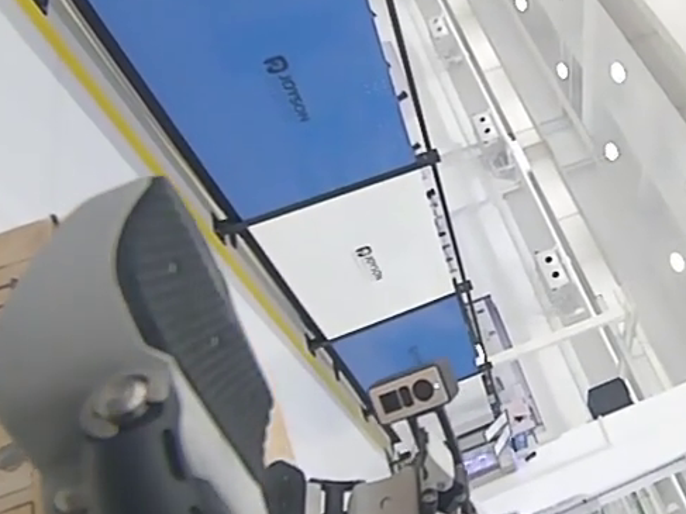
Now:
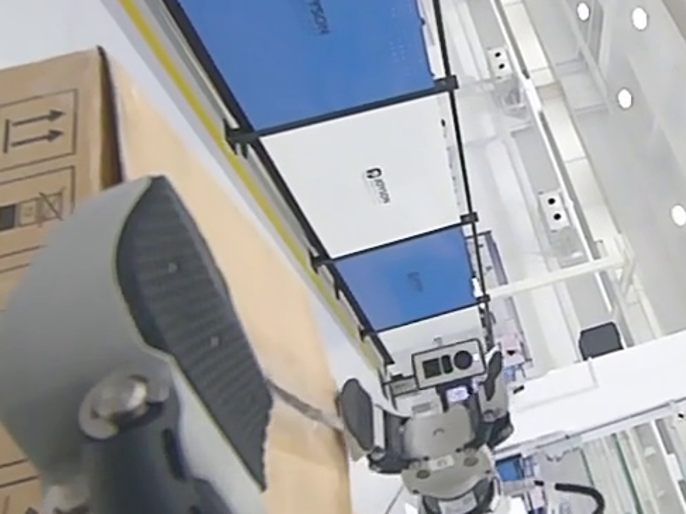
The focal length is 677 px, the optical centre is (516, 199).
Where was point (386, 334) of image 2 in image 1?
hidden
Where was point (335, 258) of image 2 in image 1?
[333, 339]
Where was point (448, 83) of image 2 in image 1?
[430, 157]
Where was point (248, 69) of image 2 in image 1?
[233, 161]
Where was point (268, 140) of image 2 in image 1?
[256, 228]
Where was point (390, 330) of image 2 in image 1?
hidden
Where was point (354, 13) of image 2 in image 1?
[333, 97]
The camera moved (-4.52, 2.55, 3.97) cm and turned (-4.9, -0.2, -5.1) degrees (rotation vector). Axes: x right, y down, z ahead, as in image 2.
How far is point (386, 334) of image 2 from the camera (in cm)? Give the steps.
In image 1: hidden, so can't triangulate
Depth by eye ≈ 555.8 cm
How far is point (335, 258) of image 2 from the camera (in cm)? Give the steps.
In image 1: (333, 339)
Lens distortion: small
Corrected for the turn = (333, 339) rotated by (4.9, 0.2, 5.1) degrees = (329, 263)
Disparity in x = 329 - 335 = -6 px, too small to triangulate
Depth by eye ≈ 443.7 cm
